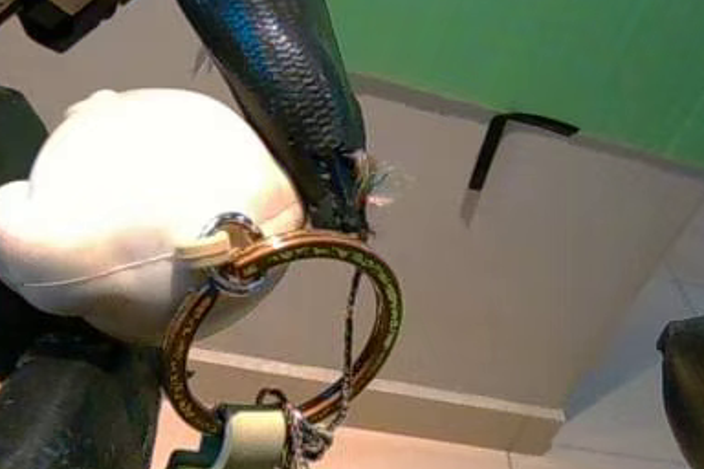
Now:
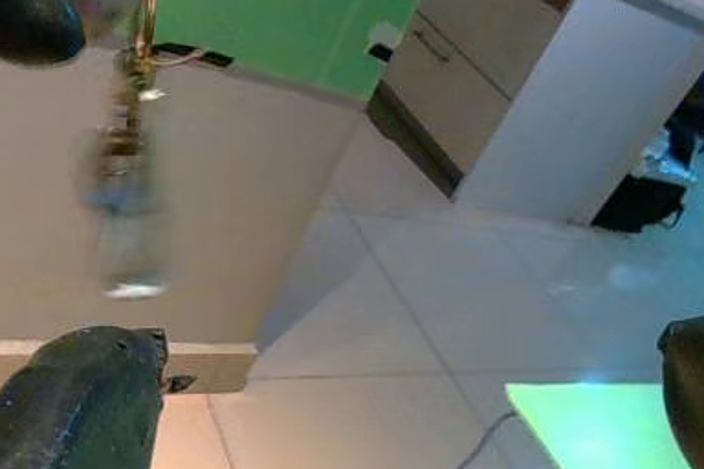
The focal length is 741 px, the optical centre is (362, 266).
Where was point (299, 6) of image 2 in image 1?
[655, 76]
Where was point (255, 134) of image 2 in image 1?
[592, 203]
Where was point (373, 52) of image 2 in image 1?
out of view
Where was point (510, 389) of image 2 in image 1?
out of view
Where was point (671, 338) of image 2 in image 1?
on the gripper
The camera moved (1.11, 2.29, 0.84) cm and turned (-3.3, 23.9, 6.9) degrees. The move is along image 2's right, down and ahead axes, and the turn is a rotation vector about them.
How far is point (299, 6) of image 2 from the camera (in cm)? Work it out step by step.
In image 1: (655, 76)
Lens distortion: small
With the camera's turn undone = (655, 76) rotated by (3.3, -23.9, -6.9) degrees = (309, 29)
Parallax in y = 29 - 6 = 23 px
Pixels from centre = 29 - 266 = -237 px
Depth = (focal length * move down - pixels from centre * move ahead) / parallax = (741 * 2.29 - (-237) * 0.84) / 23 = (1696.89 - (-199.08)) / 23 = 1895.97 / 23 = 82.4 cm
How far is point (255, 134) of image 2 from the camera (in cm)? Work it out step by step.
In image 1: (592, 203)
Lens distortion: small
With the camera's turn undone = (592, 203) rotated by (3.3, -23.9, -6.9) degrees = (265, 154)
Parallax in y = 154 - 134 = 20 px
Pixels from centre = 154 - 266 = -112 px
Depth = (focal length * move down - pixels from centre * move ahead) / parallax = (741 * 2.29 - (-112) * 0.84) / 20 = (1696.89 - (-94.08)) / 20 = 1790.97 / 20 = 89.5 cm
